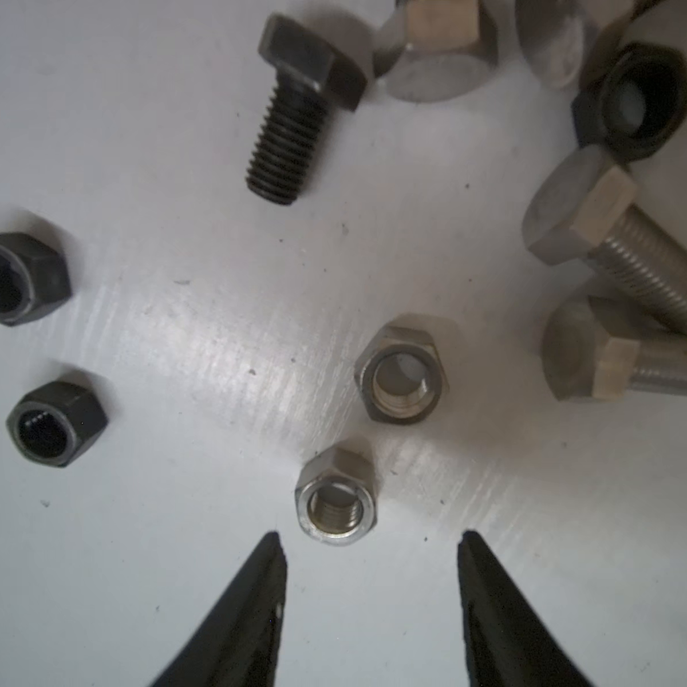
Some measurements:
Please check if the fingers are aligned to the silver nut at column 336, row 502 within 1 inch. Answer yes or no. -> Yes
What's the camera's distance to the silver nut at column 336, row 502? Tell me briefly. -> 4.8 inches.
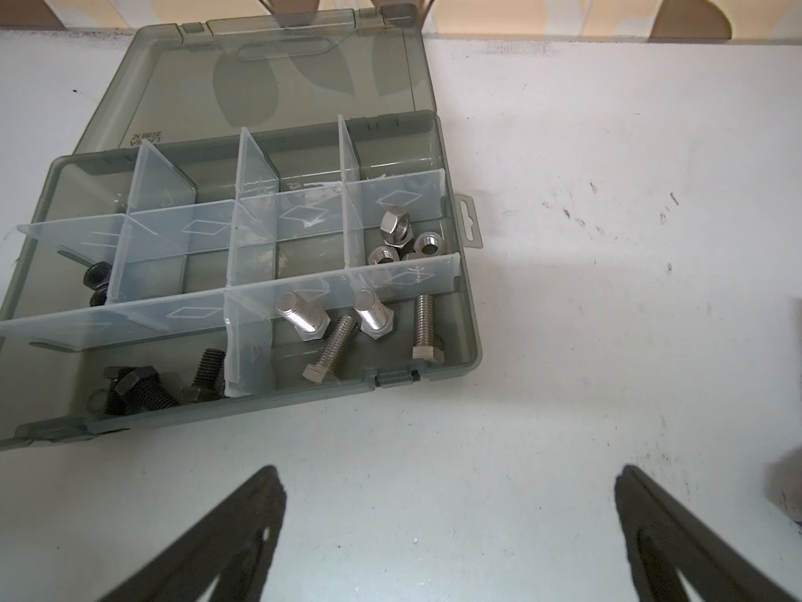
What's the camera's distance to the lid at column 321, row 79? Tell me briefly. -> 14.2 inches.
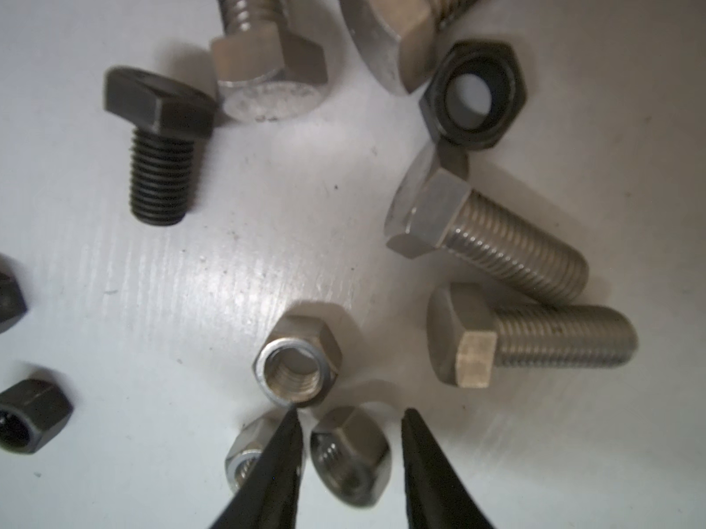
What's the camera's distance to the black screw at column 161, row 142? Tell me briefly. -> 2.9 inches.
